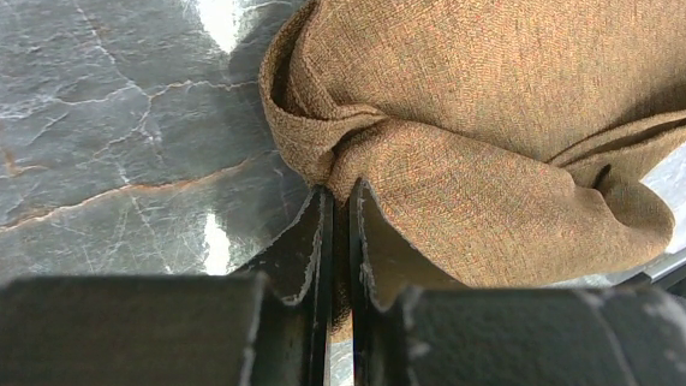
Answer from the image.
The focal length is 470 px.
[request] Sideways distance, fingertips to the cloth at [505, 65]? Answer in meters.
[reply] Looks like 0.060 m to the right.
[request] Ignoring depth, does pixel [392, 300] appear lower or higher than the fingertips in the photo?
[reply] In the photo, pixel [392, 300] appears lower than the fingertips.
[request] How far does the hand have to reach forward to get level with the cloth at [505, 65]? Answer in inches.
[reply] Roughly 1.9 in.
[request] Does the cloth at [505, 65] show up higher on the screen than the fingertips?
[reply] Yes.
